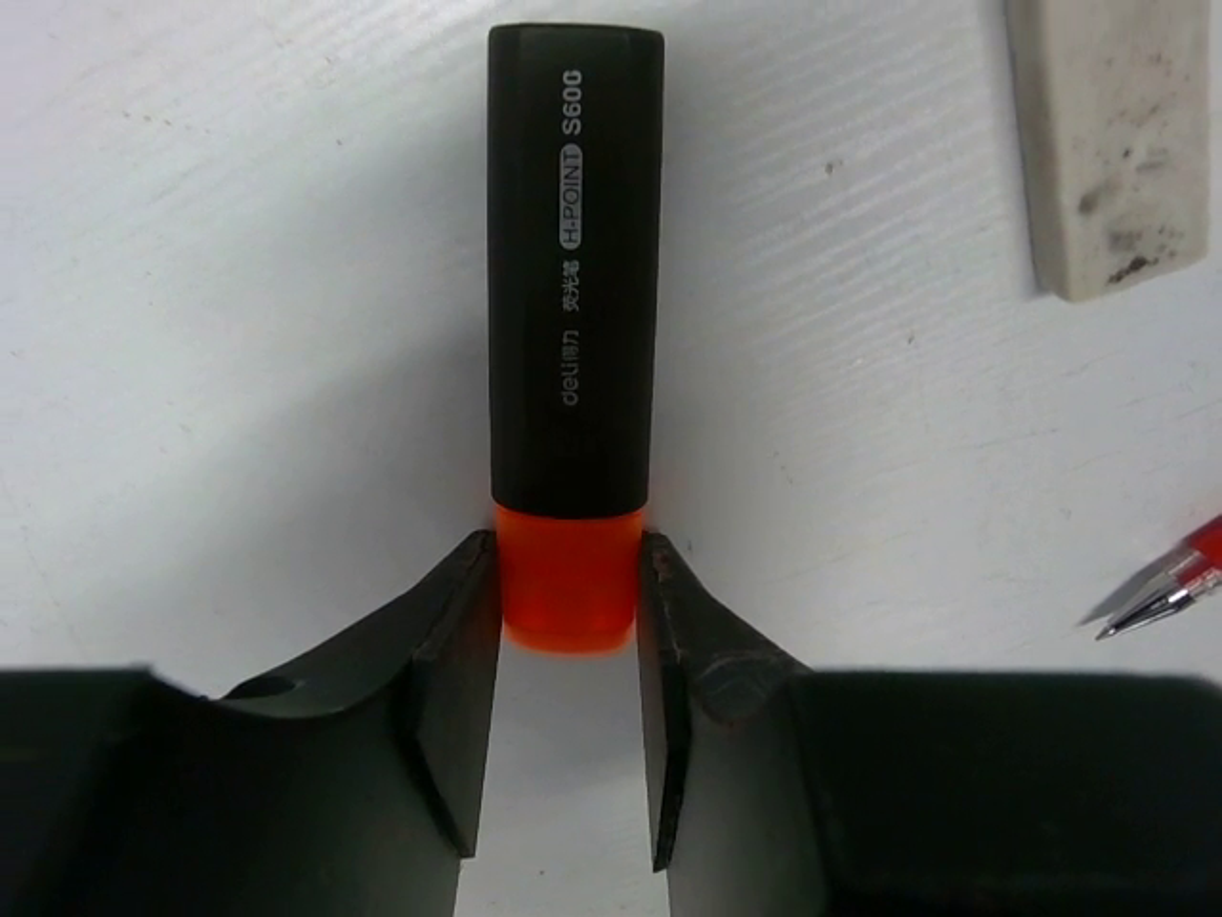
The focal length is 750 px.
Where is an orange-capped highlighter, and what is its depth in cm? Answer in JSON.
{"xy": [575, 90], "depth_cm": 10.1}
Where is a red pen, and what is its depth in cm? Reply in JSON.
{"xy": [1190, 574], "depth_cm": 15.1}
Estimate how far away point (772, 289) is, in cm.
12.6
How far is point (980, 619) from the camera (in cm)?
16.1
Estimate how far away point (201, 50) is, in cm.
10.8
